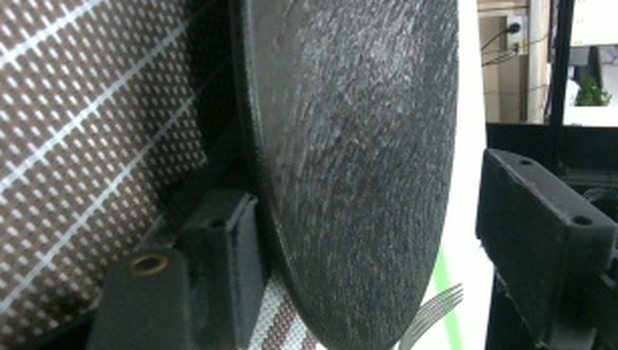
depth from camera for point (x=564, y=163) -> Somewhere near 1.647 meters.
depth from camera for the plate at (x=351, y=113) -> Somewhere near 0.143 meters.
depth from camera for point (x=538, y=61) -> Somewhere near 1.804 meters.
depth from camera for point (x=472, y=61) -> Somewhere near 0.449 meters.
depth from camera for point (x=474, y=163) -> Somewhere near 0.499 meters.
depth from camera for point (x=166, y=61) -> Somewhere near 0.086 meters.
